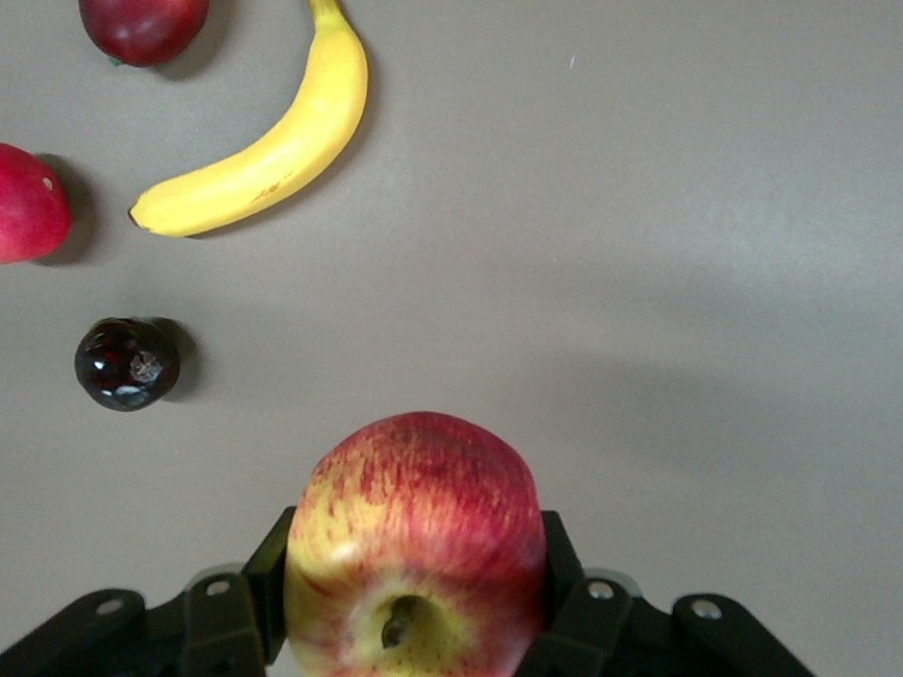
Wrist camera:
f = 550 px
How far apart, point to point, are the apple at pixel <415, 556> and the dark plum at pixel <127, 358>?
(a) 23 in (b) 45 in (c) 87 in (d) 12 in

(d) 12 in

What distance is the banana from the camera at?
(a) 13 in (b) 23 in

(a) 13 in

What's the range from the camera to the dark plum at pixel <127, 358>?
(a) 25 in (b) 7 in (c) 14 in

(c) 14 in

Does the width of the dark plum at pixel <127, 358> exceed 5 in?
(a) Yes (b) No

(b) No

